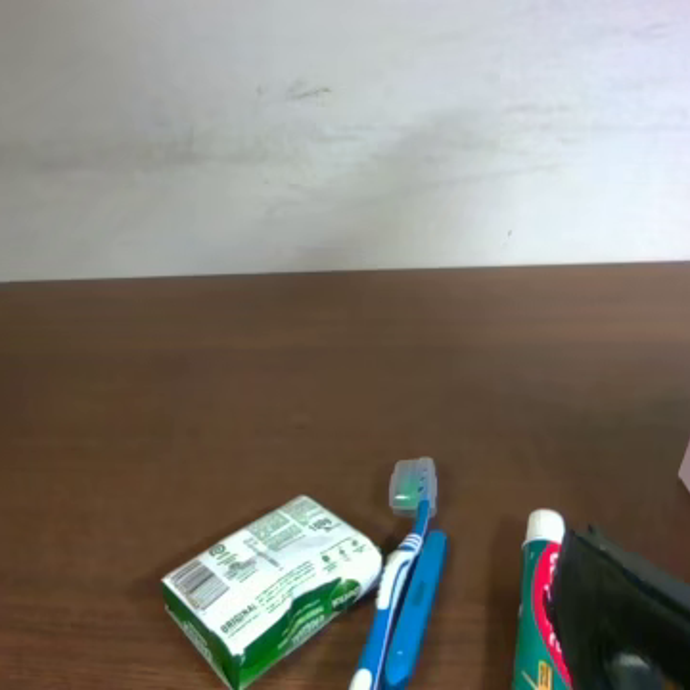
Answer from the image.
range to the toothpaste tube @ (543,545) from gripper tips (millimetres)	232
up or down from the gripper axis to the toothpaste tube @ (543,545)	down
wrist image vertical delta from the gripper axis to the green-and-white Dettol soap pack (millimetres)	down: 131
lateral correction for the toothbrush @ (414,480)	right
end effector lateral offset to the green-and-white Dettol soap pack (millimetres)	right: 4
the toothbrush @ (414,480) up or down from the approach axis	down
